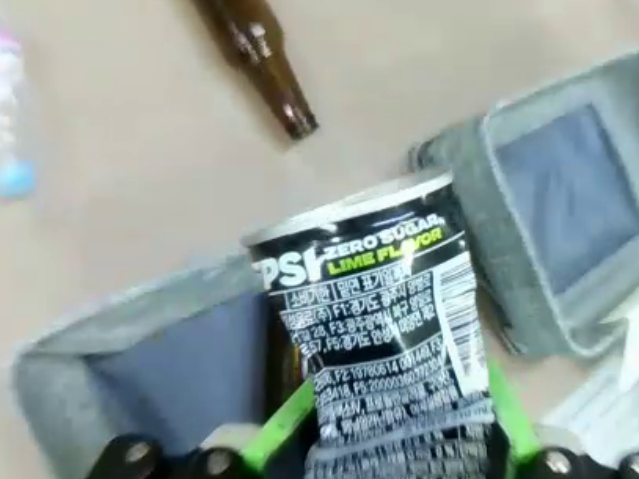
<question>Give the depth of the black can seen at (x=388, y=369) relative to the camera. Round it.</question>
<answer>~12 centimeters.</answer>
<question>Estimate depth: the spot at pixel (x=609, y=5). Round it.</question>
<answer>~64 centimeters.</answer>
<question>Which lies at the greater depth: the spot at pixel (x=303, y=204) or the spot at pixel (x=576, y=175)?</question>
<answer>The spot at pixel (x=576, y=175).</answer>
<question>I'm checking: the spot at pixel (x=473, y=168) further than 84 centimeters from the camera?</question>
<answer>No.</answer>
